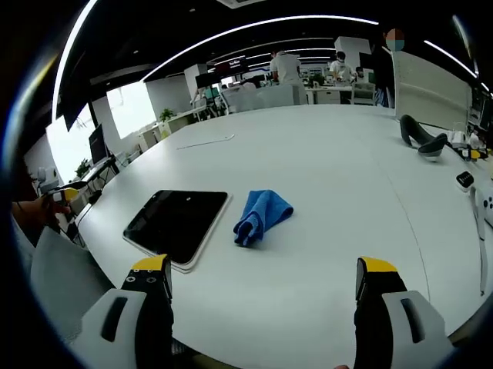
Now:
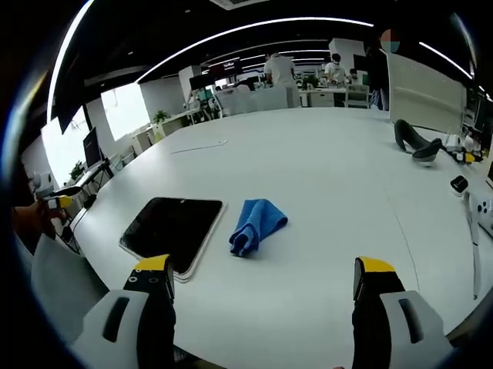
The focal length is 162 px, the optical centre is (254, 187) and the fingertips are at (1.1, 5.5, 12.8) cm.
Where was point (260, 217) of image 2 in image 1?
[265, 206]
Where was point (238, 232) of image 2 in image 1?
[242, 220]
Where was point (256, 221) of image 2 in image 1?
[261, 210]
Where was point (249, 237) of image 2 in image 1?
[254, 225]
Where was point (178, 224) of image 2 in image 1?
[182, 215]
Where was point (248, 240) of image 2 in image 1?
[252, 228]
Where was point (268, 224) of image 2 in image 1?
[273, 213]
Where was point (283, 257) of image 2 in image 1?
[288, 248]
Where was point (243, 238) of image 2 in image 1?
[247, 226]
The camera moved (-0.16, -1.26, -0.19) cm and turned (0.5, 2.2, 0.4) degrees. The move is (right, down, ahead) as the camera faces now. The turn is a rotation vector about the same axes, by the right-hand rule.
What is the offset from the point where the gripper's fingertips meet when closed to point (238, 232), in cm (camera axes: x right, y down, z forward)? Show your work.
Same point in image 1: (242, 220)
Lens distortion: small
With the camera's turn undone = (242, 220) rotated by (-0.5, -2.2, -0.4) degrees = (236, 222)
Shift in y = 222 - 232 = -10 px
Pixels from centre = 222 - 187 = 35 px
Depth = (focal length * move down - pixels from centre * move ahead) / shift = (162 * (-1.26) - 35 * (-0.19)) / (-10) = (-204.12 - (-6.65)) / (-10) = -197.47 / (-10) = 19.7 cm
Right of the camera ≈ -2.0 cm
Down from the camera ≈ 5.7 cm
From the fingertips = (right, down, depth) - fingertips = (-2.0, 5.7, 19.7) - (1.1, 5.5, 12.8) = (-3.1, 0.2, 6.9) cm
Would closing now pinch that exact spot? no
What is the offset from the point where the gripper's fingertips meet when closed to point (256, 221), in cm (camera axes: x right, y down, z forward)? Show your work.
Same point in image 1: (261, 210)
Lens distortion: small
With the camera's turn undone = (261, 210) rotated by (-0.5, -2.2, -0.4) degrees = (255, 211)
Shift in y = 211 - 221 = -10 px
Pixels from centre = 211 - 187 = 24 px
Depth = (focal length * move down - pixels from centre * move ahead) / shift = (162 * (-1.26) - 24 * (-0.19)) / (-10) = (-204.12 - (-4.56)) / (-10) = -199.56 / (-10) = 20.0 cm
Right of the camera = (x - centre x) * depth / focal length = (256 - 254) * 20.0 / 162 = 0.2 cm
Down from the camera = (y - centre y) * depth / focal length = (221 - 187) * 20.0 / 162 = 4.2 cm
From the fingertips = (right, down, depth) - fingertips = (0.2, 4.2, 20.0) - (1.1, 5.5, 12.8) = (-0.9, -1.3, 7.2) cm
Would closing now pinch that exact spot? no
